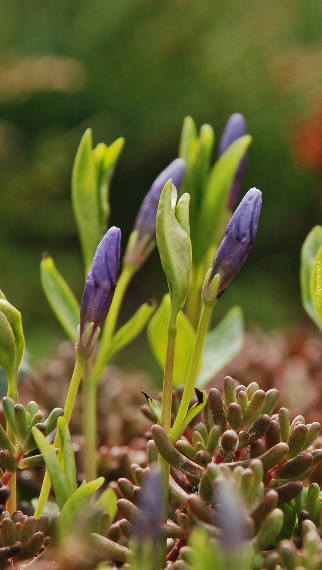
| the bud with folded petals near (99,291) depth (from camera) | 0.14 meters |
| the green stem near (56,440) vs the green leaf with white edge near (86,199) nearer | The green stem |
